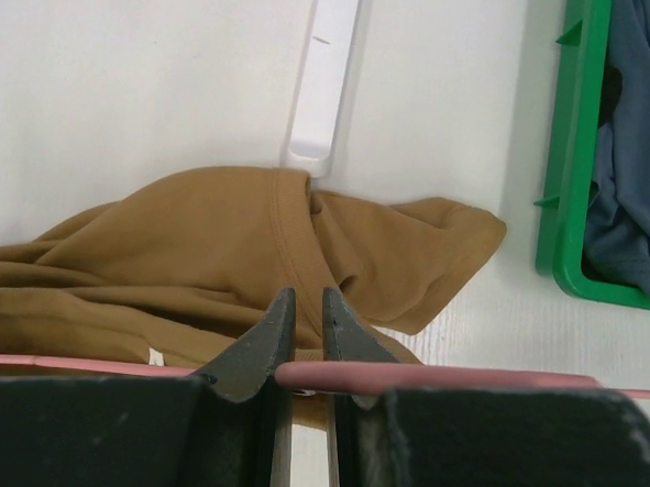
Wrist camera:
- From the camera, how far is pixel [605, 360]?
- Around 30.3 centimeters.
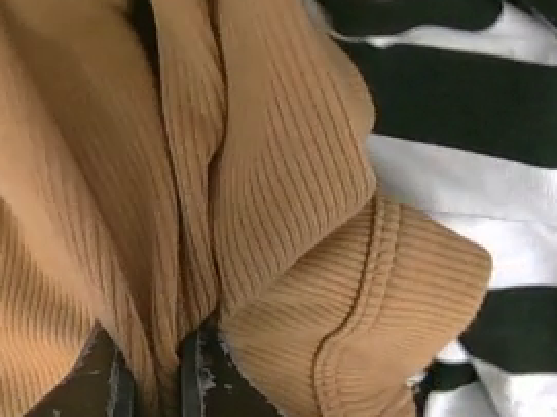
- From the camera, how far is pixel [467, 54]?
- Around 14.8 centimeters.
